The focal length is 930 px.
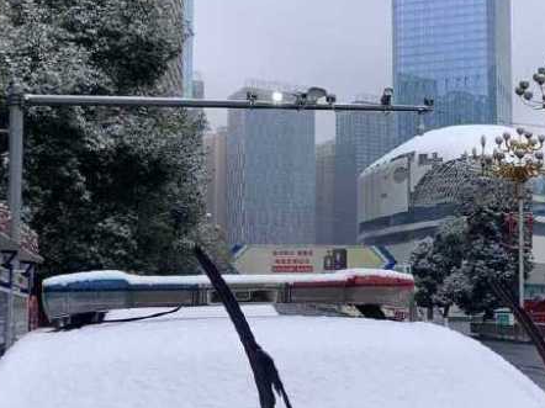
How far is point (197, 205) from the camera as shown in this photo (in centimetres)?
2814

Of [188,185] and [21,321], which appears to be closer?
[21,321]

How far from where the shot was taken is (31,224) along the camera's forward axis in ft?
78.3

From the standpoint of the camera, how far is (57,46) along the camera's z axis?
79.2 ft

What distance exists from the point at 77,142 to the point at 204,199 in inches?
259

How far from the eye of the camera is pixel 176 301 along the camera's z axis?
3711mm

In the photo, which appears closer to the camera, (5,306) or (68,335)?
(68,335)

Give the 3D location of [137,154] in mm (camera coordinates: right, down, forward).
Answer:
(-3312, -1226, 23845)

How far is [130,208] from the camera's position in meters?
24.8

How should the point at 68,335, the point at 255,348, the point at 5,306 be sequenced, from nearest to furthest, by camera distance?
the point at 255,348 < the point at 68,335 < the point at 5,306

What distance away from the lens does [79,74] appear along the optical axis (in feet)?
77.5

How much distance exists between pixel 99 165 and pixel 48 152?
1.41 m

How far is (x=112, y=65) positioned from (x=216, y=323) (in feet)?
74.4

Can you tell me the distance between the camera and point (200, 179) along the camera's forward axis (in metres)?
27.3

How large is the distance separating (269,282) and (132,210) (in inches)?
843

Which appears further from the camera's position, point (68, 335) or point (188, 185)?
point (188, 185)

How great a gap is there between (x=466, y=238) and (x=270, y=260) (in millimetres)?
43873

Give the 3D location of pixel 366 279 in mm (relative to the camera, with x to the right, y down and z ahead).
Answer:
(366, 292, 3577)

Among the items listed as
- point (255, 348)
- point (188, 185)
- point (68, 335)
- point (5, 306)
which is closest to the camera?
point (255, 348)

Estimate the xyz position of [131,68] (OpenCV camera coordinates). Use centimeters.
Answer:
(-372, -363, 2564)

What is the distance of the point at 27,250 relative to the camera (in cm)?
1471

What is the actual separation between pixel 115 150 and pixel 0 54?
351 cm

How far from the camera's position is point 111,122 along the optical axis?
78.3 feet
